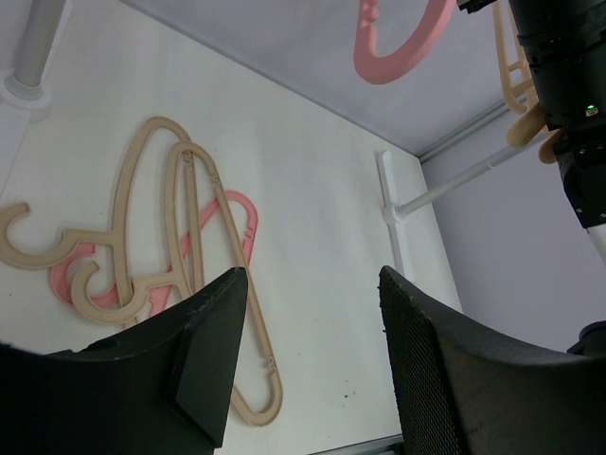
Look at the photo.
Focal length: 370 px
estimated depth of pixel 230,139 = 65.2cm
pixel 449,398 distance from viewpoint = 7.2cm
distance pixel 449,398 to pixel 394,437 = 63.9cm
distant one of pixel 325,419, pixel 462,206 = pixel 462,206
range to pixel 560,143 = 29.0cm
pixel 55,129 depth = 46.2cm
